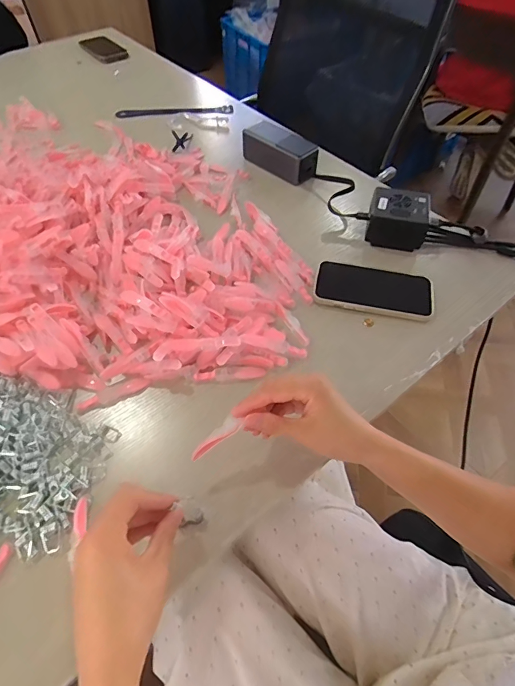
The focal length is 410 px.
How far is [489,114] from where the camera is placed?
1.333 m

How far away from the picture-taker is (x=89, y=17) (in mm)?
2010

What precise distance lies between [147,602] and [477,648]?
355 mm

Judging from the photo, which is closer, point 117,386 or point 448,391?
point 117,386

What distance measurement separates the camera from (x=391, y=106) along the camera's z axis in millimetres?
1513

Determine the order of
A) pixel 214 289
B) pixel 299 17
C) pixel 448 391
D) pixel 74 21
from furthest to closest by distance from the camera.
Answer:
pixel 74 21, pixel 299 17, pixel 448 391, pixel 214 289

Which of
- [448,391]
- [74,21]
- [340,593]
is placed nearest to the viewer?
[340,593]

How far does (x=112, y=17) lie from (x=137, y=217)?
2.117m

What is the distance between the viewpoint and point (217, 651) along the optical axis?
1.182 feet

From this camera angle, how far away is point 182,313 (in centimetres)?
45.9

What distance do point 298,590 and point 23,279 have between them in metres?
0.449

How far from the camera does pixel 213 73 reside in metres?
2.327

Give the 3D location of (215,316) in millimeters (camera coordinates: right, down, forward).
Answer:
(-48, -30, 472)

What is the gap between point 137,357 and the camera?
1.466ft

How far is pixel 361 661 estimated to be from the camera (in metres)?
0.434

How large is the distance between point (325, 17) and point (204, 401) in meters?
1.786

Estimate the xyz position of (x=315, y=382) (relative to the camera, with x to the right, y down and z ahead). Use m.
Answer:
(0.049, 0.033, 0.350)

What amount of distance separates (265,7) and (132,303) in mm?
2274

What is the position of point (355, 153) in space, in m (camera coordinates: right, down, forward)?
(0.422, -0.819, 1.784)

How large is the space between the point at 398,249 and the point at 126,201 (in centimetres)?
38.0

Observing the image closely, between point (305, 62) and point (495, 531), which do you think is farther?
point (305, 62)

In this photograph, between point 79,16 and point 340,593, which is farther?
point 79,16

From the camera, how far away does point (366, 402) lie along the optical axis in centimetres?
48.4
